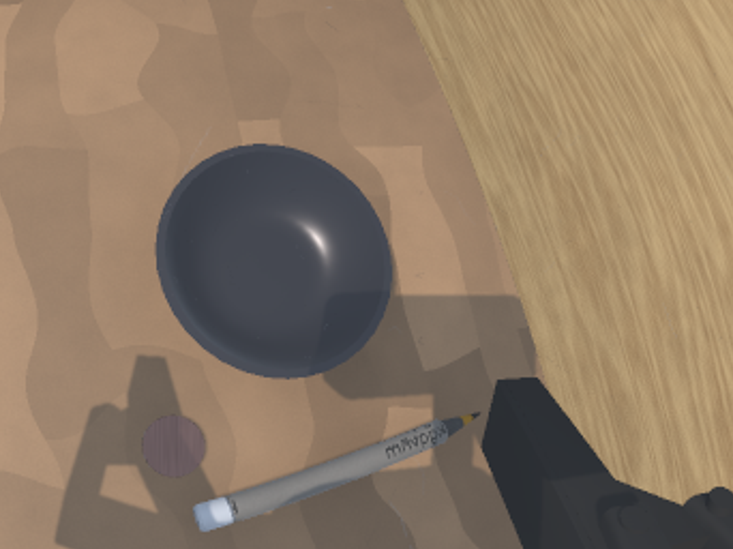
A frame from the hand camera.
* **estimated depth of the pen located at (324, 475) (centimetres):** 19.3
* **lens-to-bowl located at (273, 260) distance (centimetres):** 21.3
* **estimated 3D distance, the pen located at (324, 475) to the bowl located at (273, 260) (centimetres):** 7.8
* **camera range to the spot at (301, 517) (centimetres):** 19.4
